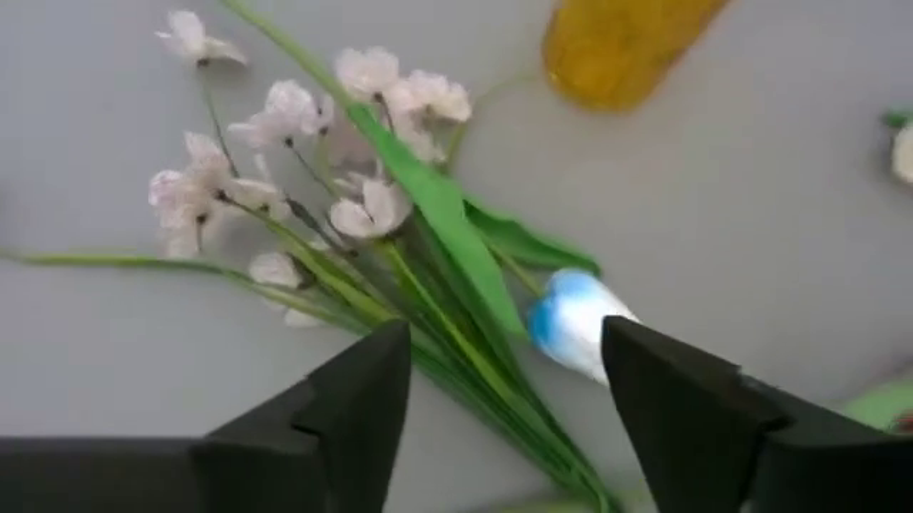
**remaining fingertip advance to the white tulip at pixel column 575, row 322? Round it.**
About 0.06 m

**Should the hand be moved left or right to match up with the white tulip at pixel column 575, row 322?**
Right

